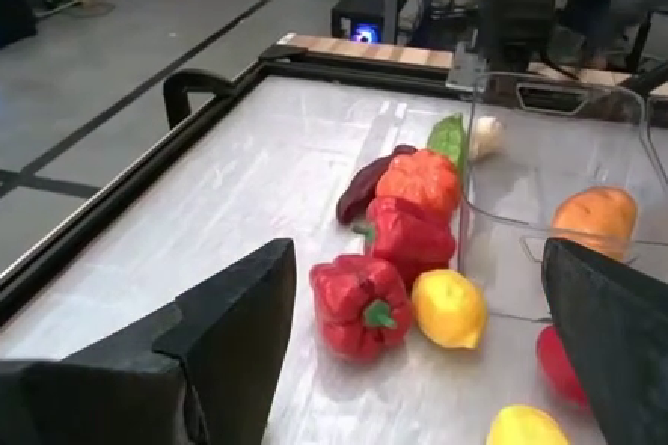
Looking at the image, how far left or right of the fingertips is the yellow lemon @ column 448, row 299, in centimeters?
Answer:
Should be 4.3 centimeters to the right.
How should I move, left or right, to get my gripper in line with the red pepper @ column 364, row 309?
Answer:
Hmm, left.
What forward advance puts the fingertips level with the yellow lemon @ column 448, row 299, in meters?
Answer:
I'd say 0.204 meters.
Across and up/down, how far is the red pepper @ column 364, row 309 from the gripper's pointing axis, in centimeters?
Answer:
Move 1.8 centimeters to the left and 14.5 centimeters down.
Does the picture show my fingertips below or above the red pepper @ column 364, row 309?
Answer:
In the picture, the fingertips are above the red pepper @ column 364, row 309.
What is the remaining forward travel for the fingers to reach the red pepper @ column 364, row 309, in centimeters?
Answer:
The red pepper @ column 364, row 309: 18.9 centimeters.
